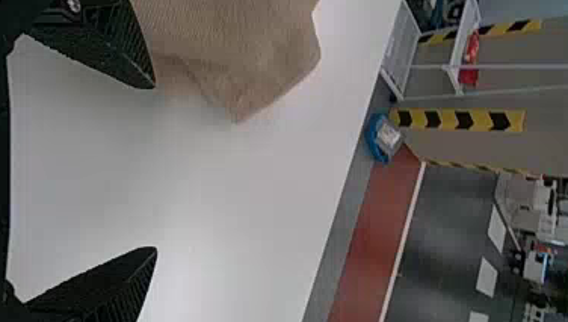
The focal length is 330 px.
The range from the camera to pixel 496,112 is 192.4 centimeters.
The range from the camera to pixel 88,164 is 24.3 centimeters.
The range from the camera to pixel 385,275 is 268.1 centimeters.
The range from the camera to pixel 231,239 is 35.2 centimeters.
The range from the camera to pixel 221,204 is 33.7 centimeters.
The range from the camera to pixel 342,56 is 46.7 centimeters.
